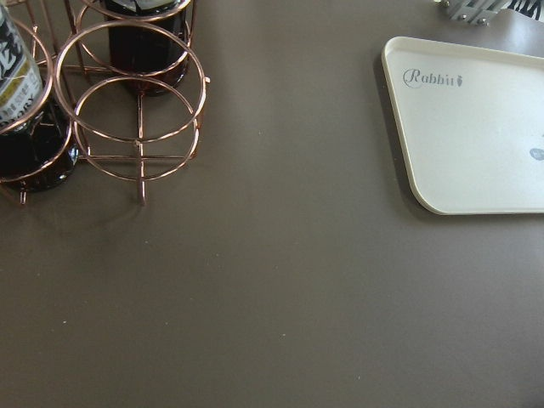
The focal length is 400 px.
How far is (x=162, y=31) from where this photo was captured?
0.831ft

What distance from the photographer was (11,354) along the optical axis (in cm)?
27.4

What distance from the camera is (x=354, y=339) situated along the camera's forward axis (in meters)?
0.35

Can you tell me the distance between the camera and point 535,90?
52.7 centimetres

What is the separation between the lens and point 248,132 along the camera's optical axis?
38.5 centimetres

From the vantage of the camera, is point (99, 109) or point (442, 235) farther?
point (442, 235)

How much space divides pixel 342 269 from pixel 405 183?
12.4cm

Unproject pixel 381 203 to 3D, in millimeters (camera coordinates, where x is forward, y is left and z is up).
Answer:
(400, -110, 3)

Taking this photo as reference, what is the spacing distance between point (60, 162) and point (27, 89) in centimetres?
8.5

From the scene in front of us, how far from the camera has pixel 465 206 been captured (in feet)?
1.40

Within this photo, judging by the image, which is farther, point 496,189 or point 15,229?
point 496,189

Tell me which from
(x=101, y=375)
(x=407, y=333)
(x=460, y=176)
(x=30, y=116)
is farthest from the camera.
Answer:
(x=460, y=176)

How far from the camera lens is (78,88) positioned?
1.148 feet

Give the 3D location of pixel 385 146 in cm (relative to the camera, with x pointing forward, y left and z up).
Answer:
(42.6, -12.2, 6.4)

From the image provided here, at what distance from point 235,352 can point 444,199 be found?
10.60 inches

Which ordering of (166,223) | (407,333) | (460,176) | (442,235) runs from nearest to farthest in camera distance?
(166,223) → (407,333) → (442,235) → (460,176)

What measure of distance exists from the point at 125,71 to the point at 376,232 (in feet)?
0.88

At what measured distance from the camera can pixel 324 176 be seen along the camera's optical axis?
15.45 inches

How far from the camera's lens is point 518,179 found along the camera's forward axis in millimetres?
463

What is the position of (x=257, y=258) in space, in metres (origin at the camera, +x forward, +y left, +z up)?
(0.346, 0.013, -0.046)

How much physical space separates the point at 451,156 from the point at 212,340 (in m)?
0.33

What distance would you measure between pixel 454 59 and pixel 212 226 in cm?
38.3

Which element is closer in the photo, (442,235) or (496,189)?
(442,235)
